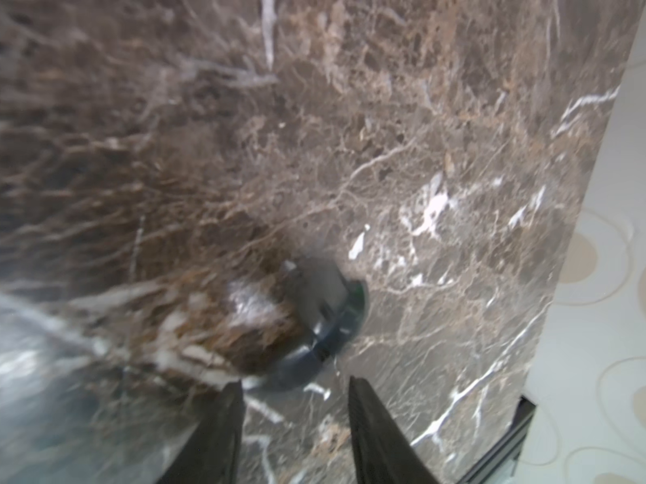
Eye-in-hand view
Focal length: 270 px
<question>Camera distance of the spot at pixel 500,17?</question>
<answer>126 mm.</answer>
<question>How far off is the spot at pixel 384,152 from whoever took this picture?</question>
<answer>108 mm.</answer>
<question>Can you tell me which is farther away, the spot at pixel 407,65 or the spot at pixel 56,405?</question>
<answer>The spot at pixel 407,65.</answer>
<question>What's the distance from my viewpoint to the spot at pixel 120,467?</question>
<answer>79 mm.</answer>
